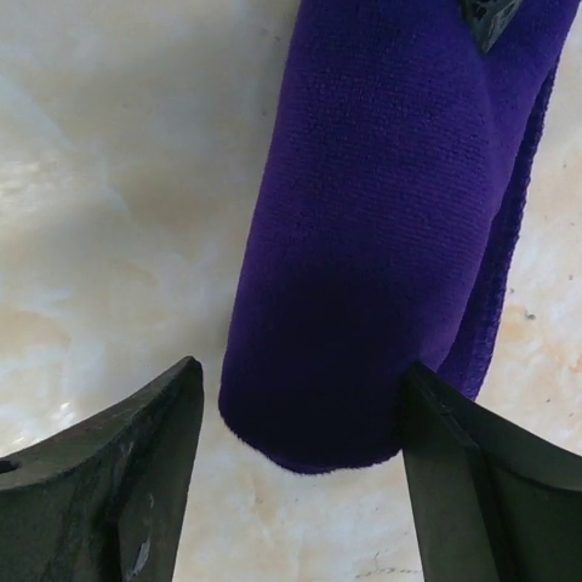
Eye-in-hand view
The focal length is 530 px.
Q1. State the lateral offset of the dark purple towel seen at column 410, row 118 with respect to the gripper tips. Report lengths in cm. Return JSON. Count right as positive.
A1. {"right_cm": 2.5}

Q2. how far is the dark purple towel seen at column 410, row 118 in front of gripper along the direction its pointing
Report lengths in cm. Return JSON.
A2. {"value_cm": 2.4}

